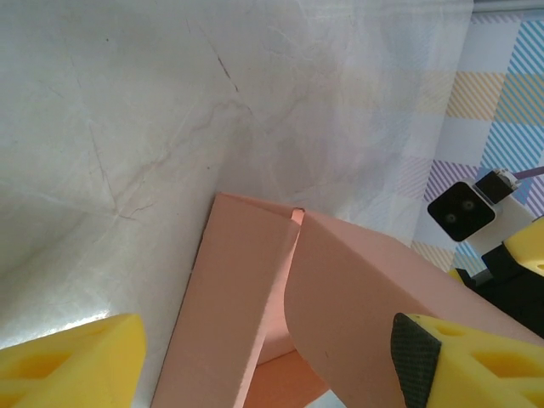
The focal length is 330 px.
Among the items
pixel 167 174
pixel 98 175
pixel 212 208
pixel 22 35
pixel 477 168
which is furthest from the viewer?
pixel 477 168

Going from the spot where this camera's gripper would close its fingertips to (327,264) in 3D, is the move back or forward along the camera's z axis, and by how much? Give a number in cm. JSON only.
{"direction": "forward", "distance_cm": 2.7}

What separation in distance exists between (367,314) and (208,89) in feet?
0.32

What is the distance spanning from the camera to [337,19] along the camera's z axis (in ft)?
0.64

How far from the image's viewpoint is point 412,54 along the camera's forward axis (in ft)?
1.11

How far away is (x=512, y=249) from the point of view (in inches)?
7.09

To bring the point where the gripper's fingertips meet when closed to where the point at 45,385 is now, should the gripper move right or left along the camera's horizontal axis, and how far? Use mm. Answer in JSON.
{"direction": "left", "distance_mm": 39}

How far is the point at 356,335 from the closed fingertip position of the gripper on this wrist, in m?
0.04

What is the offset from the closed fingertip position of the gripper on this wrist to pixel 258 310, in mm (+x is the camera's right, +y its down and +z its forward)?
(-4, 3, 28)

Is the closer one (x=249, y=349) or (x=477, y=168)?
(x=249, y=349)

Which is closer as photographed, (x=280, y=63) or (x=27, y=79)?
(x=27, y=79)

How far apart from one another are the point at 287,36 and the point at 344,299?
0.403 feet

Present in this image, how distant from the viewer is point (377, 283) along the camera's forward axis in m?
0.11

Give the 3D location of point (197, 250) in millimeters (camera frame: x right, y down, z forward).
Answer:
(-30, 20, 145)

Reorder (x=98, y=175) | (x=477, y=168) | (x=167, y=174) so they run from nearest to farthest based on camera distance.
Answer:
(x=98, y=175) < (x=167, y=174) < (x=477, y=168)

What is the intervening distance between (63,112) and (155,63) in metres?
0.03

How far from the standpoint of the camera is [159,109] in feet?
0.36

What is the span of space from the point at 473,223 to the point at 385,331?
213mm

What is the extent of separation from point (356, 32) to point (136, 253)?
0.648ft

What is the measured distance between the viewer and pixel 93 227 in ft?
0.34

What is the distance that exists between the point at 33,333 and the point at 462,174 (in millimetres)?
734

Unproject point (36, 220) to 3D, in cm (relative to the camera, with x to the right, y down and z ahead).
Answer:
(-6.2, 0.4, 8.9)

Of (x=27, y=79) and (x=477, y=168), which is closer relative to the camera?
(x=27, y=79)

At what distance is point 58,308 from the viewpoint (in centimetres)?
10.0

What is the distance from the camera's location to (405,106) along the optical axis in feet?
1.19

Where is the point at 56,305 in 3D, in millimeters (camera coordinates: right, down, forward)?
(-63, 30, 99)

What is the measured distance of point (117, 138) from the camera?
0.10 meters
